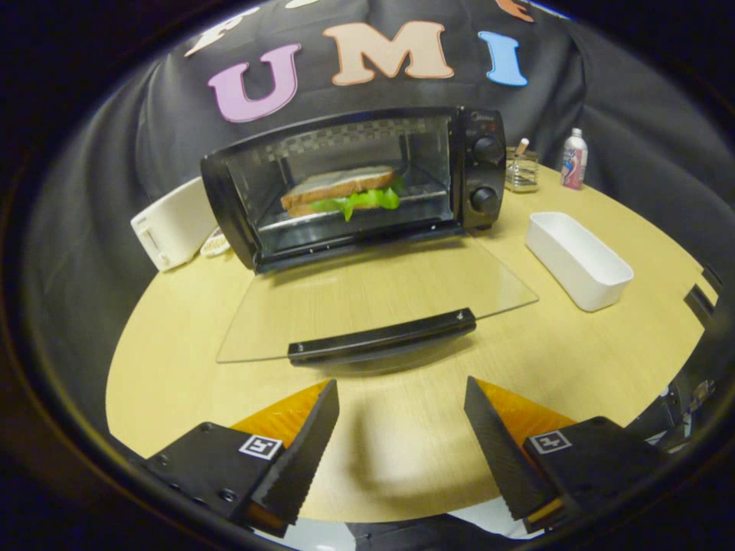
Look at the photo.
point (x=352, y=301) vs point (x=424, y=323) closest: point (x=424, y=323)
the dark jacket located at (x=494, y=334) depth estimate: no dark jacket in view
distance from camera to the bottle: 39.4 cm
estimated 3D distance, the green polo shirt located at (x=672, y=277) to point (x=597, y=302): not found
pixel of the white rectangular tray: (x=578, y=260)
